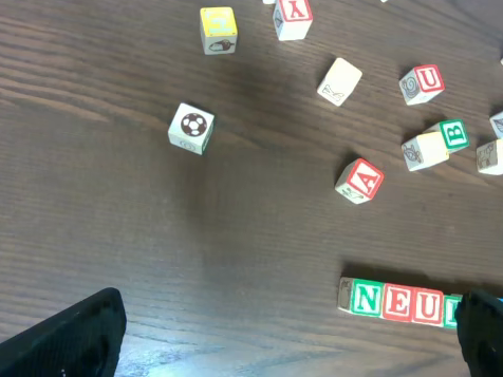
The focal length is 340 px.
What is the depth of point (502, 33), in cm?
44.3
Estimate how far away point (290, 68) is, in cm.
35.8
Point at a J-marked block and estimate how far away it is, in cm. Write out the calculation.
Pixel: (335, 88)
Edges: (328, 99), (351, 65)
Size in pixels = sqrt((351 - 328)**2 + (99 - 65)**2) = 41 px
True size ~ 3.9 cm
Depth = focal length * true size / size in pixels = 340 * 3.9 / 41 = 32.3 cm
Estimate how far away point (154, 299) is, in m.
0.285
